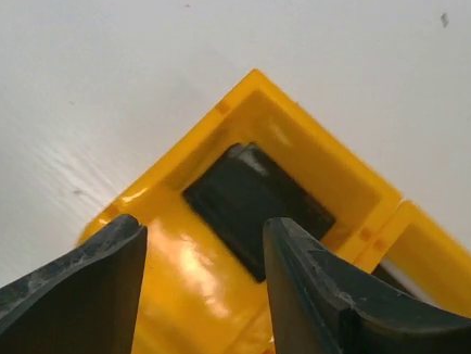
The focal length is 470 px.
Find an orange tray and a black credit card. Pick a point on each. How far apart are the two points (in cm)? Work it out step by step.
Orange tray: at (189, 285), depth ~ 32.1 cm
Black credit card: at (255, 197), depth ~ 33.6 cm
Difference in the image plane ~ 7.5 cm
Depth difference = 33.6 - 32.1 = 1.5 cm
Straight-line distance = sqrt(difference in the image plane**2 + depth difference**2) = sqrt(7.5**2 + 1.5**2) = 7.6 cm
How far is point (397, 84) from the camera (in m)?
0.39
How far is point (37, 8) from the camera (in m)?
0.37
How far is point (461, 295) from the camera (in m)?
0.28
